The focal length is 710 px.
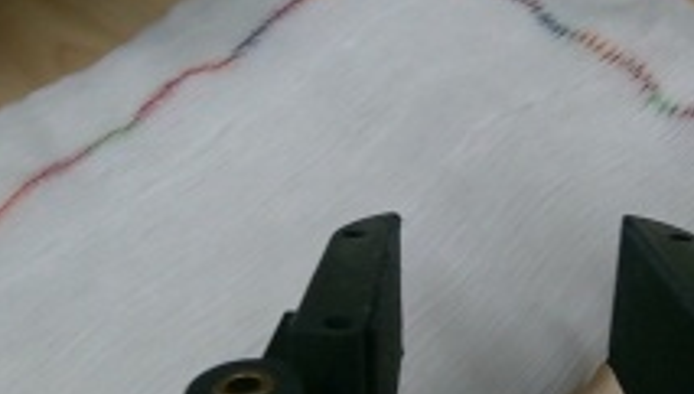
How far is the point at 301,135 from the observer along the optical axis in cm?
16.3

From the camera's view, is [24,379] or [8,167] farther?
[8,167]

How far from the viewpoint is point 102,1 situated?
0.21 meters

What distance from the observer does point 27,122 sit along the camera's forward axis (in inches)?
7.16

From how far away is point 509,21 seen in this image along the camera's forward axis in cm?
16.8

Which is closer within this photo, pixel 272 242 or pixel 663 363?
pixel 663 363

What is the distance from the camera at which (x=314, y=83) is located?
0.17m

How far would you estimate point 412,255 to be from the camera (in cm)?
13.4

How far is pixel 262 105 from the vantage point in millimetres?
170

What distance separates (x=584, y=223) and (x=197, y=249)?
7.8cm

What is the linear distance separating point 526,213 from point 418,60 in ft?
0.17

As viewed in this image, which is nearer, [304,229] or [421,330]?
[421,330]

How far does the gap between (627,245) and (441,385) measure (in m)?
0.04

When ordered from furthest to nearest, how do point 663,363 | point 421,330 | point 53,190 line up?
1. point 53,190
2. point 421,330
3. point 663,363

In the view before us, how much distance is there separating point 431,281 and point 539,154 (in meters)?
0.04

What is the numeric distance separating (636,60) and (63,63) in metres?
0.15

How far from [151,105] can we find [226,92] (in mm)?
18

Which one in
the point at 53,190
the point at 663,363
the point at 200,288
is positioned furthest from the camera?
the point at 53,190

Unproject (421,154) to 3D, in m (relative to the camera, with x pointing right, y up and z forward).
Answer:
(0.016, 0.009, 0.149)

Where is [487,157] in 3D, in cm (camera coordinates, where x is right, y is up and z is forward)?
(2.9, 0.8, 14.2)

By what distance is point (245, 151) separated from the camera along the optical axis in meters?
0.16

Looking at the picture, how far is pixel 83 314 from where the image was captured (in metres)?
0.15

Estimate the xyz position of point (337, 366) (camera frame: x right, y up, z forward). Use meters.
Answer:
(-0.001, -0.017, 0.070)
